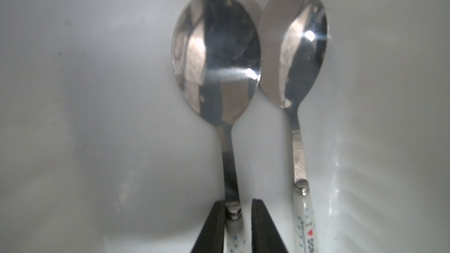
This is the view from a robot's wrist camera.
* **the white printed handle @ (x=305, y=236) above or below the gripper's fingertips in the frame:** Below.
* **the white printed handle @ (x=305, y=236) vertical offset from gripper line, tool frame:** 3 centimeters down.
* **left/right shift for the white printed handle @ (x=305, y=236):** 4 centimeters to the right.
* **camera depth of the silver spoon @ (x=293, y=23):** 8 centimeters.
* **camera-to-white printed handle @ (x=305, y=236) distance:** 11 centimeters.
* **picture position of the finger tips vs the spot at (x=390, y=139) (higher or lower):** Lower.
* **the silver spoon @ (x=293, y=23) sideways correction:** 2 centimeters to the right.
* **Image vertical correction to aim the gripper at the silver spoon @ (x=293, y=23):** Up.
